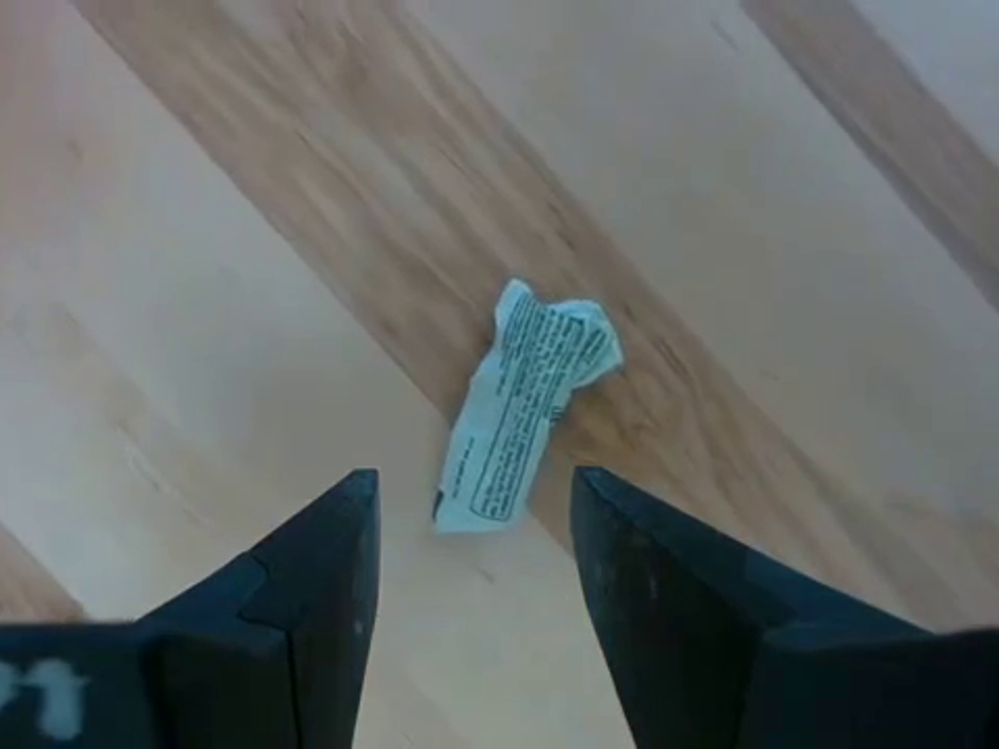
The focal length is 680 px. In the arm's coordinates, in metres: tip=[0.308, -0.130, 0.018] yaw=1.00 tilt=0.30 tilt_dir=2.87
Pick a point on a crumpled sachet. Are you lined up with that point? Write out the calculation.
Crumpled sachet: at (525, 406)
Where the gripper would land: (483, 477)
Offset right in the image ≈ 0.007 m
Offset up in the image ≈ 0.014 m
Image right, in the arm's axes = (cos(yaw), sin(yaw)) = (cos(1.00), sin(1.00)) = (0.540, 0.841)
Image up, in the arm's axes = (-sin(yaw), cos(yaw)) = (-0.841, 0.540)
Move = offset right × image right + offset up × image up = 0.007 × (0.540, 0.841) + 0.014 × (-0.841, 0.540) = (-0.008, 0.013) m
Target = tip + move = (0.308, -0.130) + (-0.008, 0.013) = (0.300, -0.117) m
Distance to move = √((-0.008)² + 0.013²) = 0.015 m
Lined up (within 0.02 m)? 0.015 < 0.02, so yes
